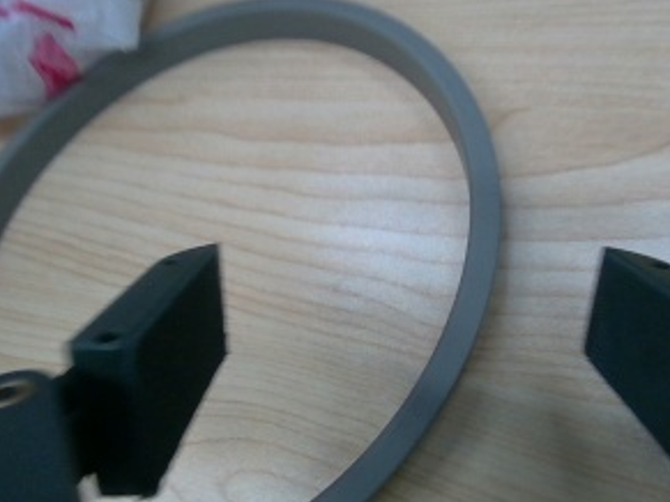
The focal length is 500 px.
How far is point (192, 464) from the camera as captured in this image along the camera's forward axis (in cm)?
14.2

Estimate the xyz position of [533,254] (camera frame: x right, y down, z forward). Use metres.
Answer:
(0.054, 0.001, 0.135)

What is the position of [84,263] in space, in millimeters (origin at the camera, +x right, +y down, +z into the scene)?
(-94, 5, 191)

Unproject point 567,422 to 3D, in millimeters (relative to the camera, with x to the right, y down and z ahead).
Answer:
(55, 40, 115)

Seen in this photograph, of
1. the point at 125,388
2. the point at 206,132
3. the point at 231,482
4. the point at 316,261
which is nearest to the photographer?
the point at 125,388

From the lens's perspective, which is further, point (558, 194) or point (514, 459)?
point (558, 194)

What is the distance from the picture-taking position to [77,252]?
0.641 ft

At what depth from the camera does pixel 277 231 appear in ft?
0.549

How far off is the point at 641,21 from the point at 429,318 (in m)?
0.118

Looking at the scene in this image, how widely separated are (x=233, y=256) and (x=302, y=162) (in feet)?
0.133

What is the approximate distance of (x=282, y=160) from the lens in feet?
0.591

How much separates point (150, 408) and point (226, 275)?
99mm

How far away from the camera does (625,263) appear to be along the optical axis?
8.3 cm

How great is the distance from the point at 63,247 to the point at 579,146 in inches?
7.40

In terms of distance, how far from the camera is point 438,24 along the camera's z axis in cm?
18.3

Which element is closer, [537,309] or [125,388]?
[125,388]

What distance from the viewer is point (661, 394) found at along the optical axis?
0.240ft

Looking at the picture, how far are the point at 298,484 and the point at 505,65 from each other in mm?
144

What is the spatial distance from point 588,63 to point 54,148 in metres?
0.215

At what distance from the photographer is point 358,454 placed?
128 millimetres

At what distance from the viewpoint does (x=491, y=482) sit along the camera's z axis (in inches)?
4.54

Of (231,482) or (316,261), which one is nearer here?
(231,482)

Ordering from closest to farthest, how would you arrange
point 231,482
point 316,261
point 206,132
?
point 231,482 → point 316,261 → point 206,132
